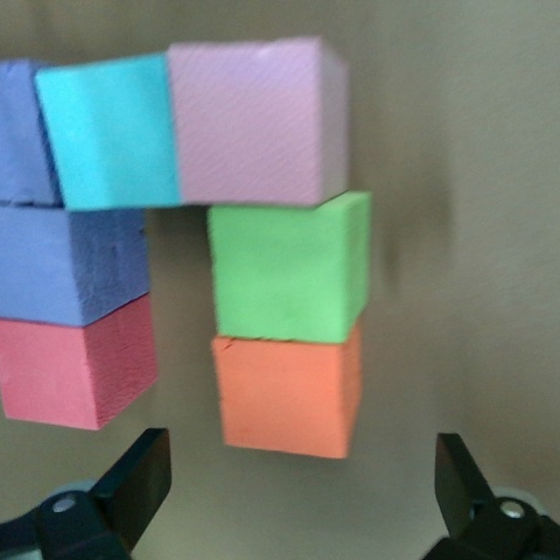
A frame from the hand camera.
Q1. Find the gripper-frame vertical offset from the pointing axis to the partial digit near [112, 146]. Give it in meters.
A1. For the arm to point straight at the partial digit near [112, 146], its up/down shift in the tool frame is 0.118 meters up.

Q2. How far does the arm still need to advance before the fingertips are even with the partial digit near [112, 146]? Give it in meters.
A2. Along the gripper's pointing direction, the partial digit near [112, 146] lies ahead of the fingertips by 0.035 meters.

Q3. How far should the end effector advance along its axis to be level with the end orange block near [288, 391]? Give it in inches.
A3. The gripper's remaining advance to be level with the end orange block near [288, 391] is 1.8 inches.

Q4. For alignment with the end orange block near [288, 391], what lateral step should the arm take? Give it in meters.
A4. Measured left/right from the fingertips, the end orange block near [288, 391] sits 0.010 meters left.

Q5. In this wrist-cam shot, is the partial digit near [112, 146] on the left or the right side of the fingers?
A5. To center on the partial digit near [112, 146], the arm must translate left.

